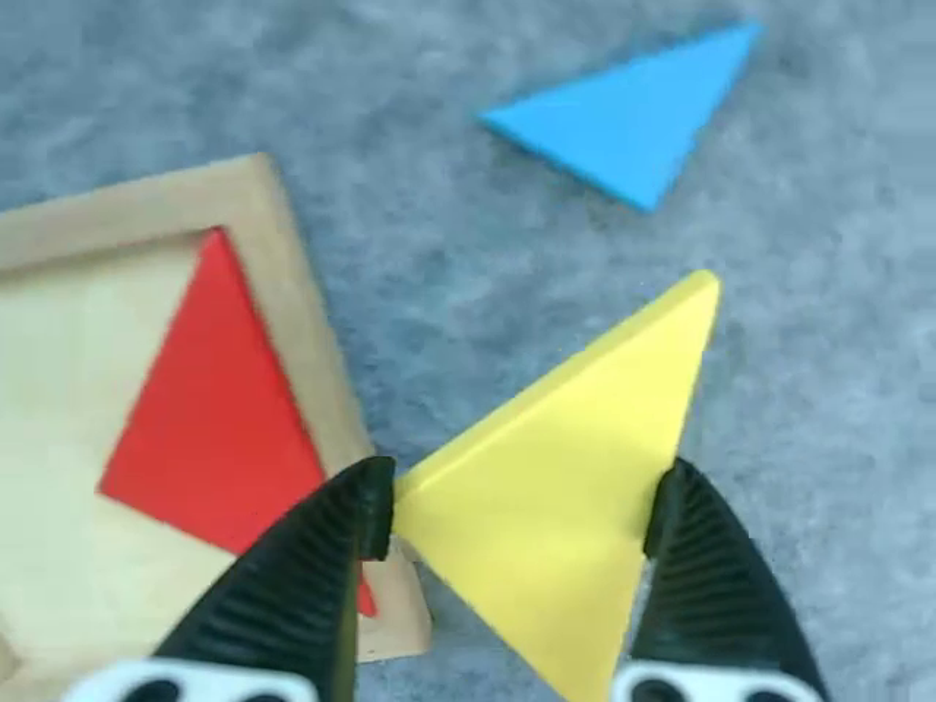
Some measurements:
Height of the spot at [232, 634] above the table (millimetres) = 67
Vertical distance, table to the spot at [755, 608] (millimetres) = 60
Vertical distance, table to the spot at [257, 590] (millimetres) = 60
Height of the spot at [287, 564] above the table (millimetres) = 55
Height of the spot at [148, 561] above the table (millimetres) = 0
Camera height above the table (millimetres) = 125
